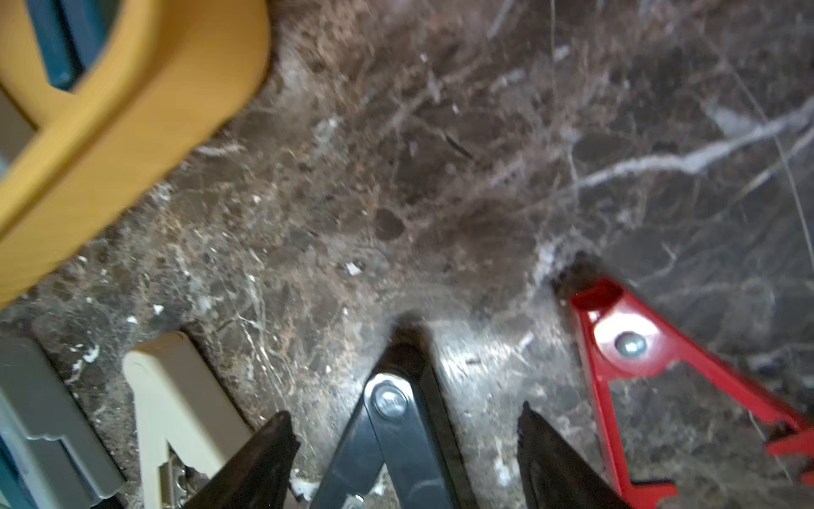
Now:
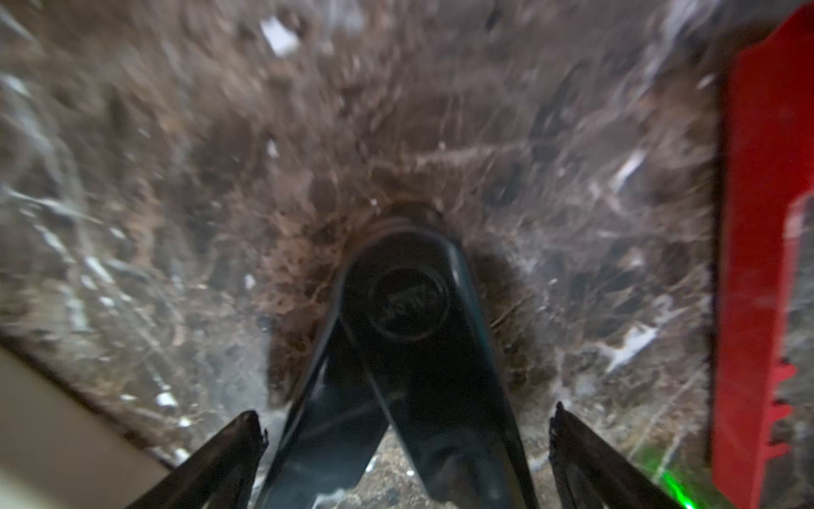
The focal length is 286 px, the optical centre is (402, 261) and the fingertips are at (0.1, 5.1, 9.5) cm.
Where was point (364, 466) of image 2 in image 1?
[372, 484]
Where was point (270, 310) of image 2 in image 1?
[336, 384]
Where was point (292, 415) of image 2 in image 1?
[339, 446]
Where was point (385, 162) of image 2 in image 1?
[396, 322]
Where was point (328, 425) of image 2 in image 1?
[355, 456]
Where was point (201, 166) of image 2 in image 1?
[314, 314]
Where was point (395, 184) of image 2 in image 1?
[401, 333]
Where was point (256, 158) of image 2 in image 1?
[338, 314]
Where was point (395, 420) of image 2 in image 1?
[386, 460]
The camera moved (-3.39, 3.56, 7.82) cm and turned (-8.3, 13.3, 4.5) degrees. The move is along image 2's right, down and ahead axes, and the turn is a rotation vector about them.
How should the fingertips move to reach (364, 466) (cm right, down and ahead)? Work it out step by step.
Match in image 1: (372, 484)
Lens distortion: small, but non-square pixels can throw off triangulation
Depth by eye ≈ 8.2 cm
Right of the camera ≈ -1.1 cm
Down from the camera ≈ 5.5 cm
From the fingertips = (right, down, depth) - fingertips = (-1.1, 5.5, 8.2) - (0.1, 5.1, 9.5) = (-1.2, 0.4, -1.3) cm
Between the fingers? yes
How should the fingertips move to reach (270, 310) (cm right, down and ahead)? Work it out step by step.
Match in image 1: (336, 384)
Lens distortion: small, but non-square pixels can throw off triangulation
Depth by eye ≈ 9.1 cm
Right of the camera = (x - centre x) · depth / focal length = (270 - 402) · 9.1 / 286 = -4.2 cm
Down from the camera = (y - centre y) · depth / focal length = (310 - 261) · 9.1 / 286 = 1.6 cm
From the fingertips = (right, down, depth) - fingertips = (-4.2, 1.6, 9.1) - (0.1, 5.1, 9.5) = (-4.3, -3.5, -0.4) cm
Between the fingers? no
